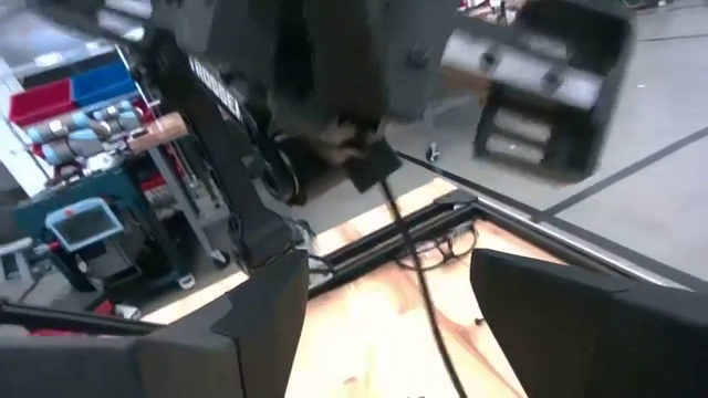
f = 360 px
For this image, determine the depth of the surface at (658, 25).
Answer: The distance from the camera to the surface at (658, 25) is 173.7 inches.
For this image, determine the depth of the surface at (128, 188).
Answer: The distance from the camera to the surface at (128, 188) is 81.6 inches.
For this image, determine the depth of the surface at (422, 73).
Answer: The distance from the camera to the surface at (422, 73) is 3.9 inches.
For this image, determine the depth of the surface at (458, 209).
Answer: The distance from the camera to the surface at (458, 209) is 25.3 inches.
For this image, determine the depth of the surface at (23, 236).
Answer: The distance from the camera to the surface at (23, 236) is 87.7 inches.
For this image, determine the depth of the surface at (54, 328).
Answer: The distance from the camera to the surface at (54, 328) is 17.7 inches.
